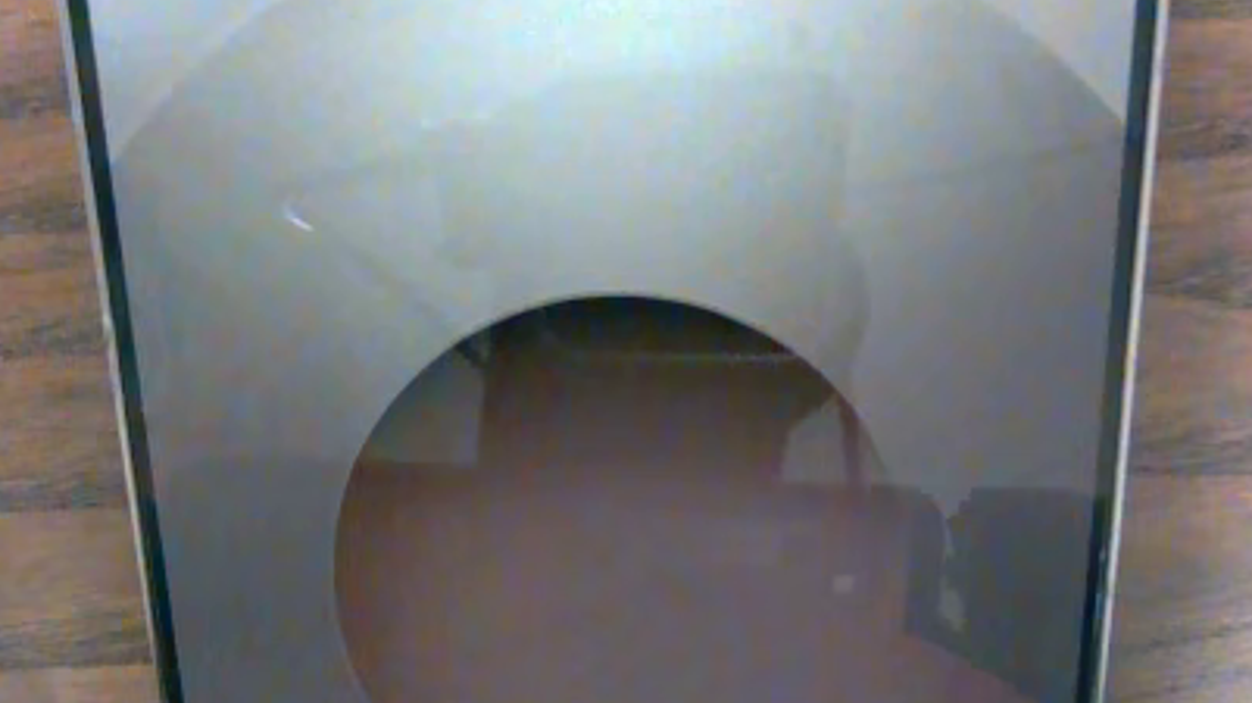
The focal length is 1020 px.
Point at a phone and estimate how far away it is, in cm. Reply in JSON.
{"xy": [622, 217], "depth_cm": 8.0}
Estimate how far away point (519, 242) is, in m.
0.081
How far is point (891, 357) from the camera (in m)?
0.083
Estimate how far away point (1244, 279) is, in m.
0.084
